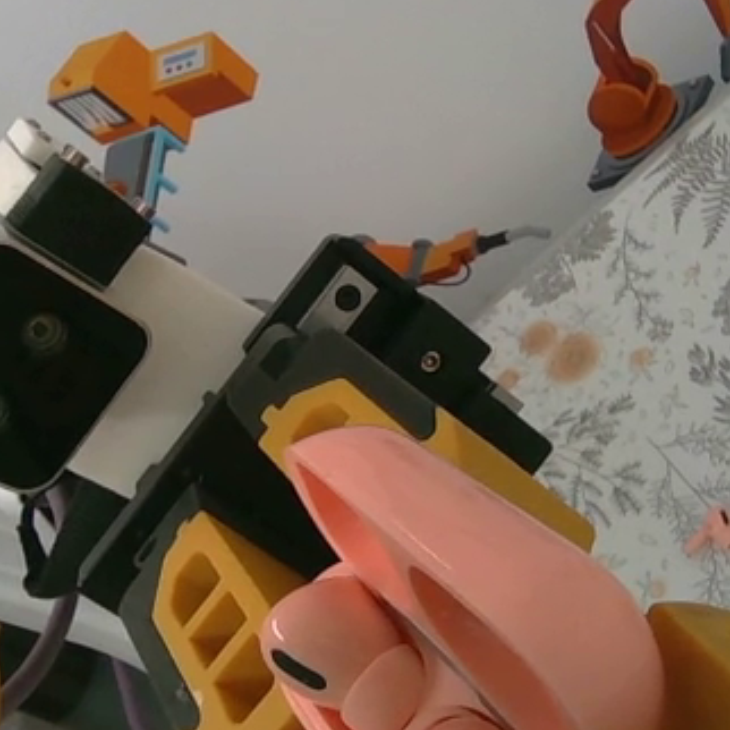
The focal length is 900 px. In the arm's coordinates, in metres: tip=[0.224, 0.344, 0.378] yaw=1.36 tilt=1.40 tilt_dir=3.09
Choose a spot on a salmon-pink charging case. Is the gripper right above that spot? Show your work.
Salmon-pink charging case: pixel (531, 638)
Where the gripper would land: (417, 707)
Gap right in the image ≈ 0.023 m
Gap up in the image ≈ -0.007 m (measured in the arm's xy plane; from this camera angle, the point appears above the landing spot)
Image right, in the arm's axes = (cos(yaw), sin(yaw)) = (cos(1.36), sin(1.36)) = (0.209, 0.978)
Image up, in the arm's axes = (-sin(yaw), cos(yaw)) = (-0.978, 0.209)
Move = gap right · image right + gap up · image up = 0.023 · (0.209, 0.978) + (-0.007) · (-0.978, 0.209) = (0.012, 0.021) m
New position = tip + move = (0.224, 0.344) + (0.012, 0.021) = (0.236, 0.365) m
Length of the move = √(0.012² + 0.021²) = 0.024 m
Lined up (within 0.02 m)? 0.024 ≥ 0.02, so no
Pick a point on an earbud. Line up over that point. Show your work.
Earbud: pixel (332, 638)
Where the gripper would land: (417, 707)
Gap right in the image ≈ -0.007 m
Gap up in the image ≈ 0.009 m
Image right, in the arm's axes = (cos(yaw), sin(yaw)) = (cos(1.36), sin(1.36)) = (0.209, 0.978)
Image up, in the arm's axes = (-sin(yaw), cos(yaw)) = (-0.978, 0.209)
Move = gap right · image right + gap up · image up = -0.007 · (0.209, 0.978) + 0.009 · (-0.978, 0.209) = (-0.010, -0.005) m
New position = tip + move = (0.224, 0.344) + (-0.010, -0.005) = (0.214, 0.339) m
Length of the move = √((-0.010)² + (-0.005)²) = 0.011 m
Already lined up (within 0.02 m)? 0.011 < 0.02, so yes
